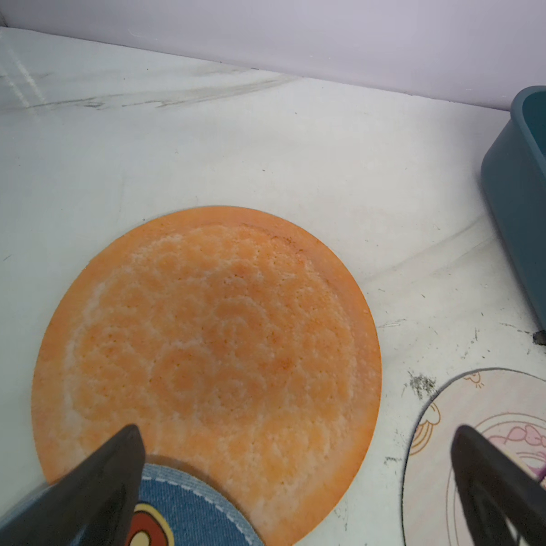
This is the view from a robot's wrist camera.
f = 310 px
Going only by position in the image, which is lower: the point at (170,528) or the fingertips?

In the image, the point at (170,528) appears lower than the fingertips.

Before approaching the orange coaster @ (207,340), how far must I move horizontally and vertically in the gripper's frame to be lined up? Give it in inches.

It's 2.5 in to the left and 1.6 in down.

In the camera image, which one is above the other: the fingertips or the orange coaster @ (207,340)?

In the camera image, the orange coaster @ (207,340) is above the fingertips.

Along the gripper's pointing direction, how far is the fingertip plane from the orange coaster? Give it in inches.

About 3.8 in, forward only.

